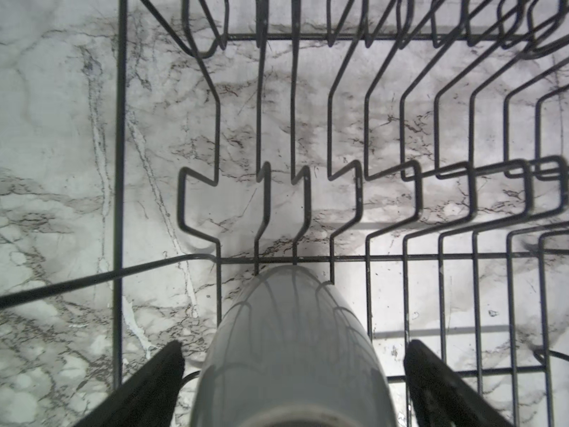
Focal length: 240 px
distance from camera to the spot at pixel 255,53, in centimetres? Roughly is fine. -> The spot at pixel 255,53 sits about 19cm away.
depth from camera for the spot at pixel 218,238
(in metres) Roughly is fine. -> Depth: 0.18m.
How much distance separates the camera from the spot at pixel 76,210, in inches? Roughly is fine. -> Its depth is about 7in.
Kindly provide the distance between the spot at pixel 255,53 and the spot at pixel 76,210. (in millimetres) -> That's roughly 175mm.
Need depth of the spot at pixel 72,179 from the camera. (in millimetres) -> Roughly 181mm from the viewpoint.
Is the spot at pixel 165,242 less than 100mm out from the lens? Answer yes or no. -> no
